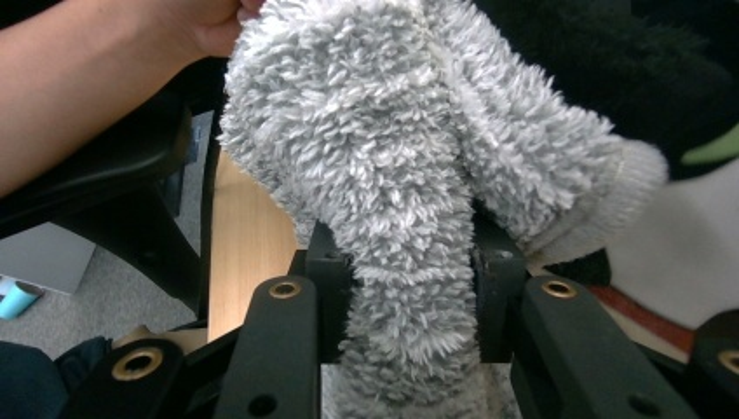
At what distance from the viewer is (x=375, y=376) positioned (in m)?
0.080

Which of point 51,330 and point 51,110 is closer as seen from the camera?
point 51,110

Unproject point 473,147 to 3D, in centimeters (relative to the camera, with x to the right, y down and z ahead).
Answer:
(2.2, -1.3, 7.9)

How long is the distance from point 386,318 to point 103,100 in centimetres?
23.9

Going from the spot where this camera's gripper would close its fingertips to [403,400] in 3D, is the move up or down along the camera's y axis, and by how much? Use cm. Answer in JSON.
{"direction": "down", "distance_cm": 3.4}

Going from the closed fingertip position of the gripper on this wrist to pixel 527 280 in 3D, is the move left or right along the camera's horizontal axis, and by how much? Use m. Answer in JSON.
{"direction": "right", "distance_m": 0.023}

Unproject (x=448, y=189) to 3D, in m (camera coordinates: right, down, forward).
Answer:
(0.017, -0.004, 0.080)

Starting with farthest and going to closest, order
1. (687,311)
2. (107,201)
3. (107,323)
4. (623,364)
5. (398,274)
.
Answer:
(107,323)
(107,201)
(687,311)
(398,274)
(623,364)

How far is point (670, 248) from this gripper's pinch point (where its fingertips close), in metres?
0.216

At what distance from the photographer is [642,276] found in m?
0.230

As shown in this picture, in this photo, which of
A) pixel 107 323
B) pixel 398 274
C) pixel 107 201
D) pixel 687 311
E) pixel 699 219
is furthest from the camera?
pixel 107 323

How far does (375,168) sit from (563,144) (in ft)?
0.126

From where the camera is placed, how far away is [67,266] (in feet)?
3.867

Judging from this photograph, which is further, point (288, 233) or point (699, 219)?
point (288, 233)

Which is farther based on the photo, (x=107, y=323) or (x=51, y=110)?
(x=107, y=323)

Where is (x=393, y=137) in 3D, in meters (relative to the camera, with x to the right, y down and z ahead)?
(0.005, -0.015, 0.077)

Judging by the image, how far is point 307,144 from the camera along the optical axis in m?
0.080

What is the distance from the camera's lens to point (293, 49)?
7.8 cm

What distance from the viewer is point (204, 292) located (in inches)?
13.76

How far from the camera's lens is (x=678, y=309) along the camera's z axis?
0.216 meters

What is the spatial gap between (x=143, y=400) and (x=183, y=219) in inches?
52.03

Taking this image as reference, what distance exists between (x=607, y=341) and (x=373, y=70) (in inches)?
2.47

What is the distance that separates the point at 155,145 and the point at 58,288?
1.248 m

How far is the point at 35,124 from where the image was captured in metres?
0.225

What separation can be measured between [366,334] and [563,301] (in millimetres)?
39

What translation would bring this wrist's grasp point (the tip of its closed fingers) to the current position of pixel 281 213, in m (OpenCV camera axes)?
(-0.085, -0.003, 0.220)

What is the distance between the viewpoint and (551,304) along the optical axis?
68 millimetres
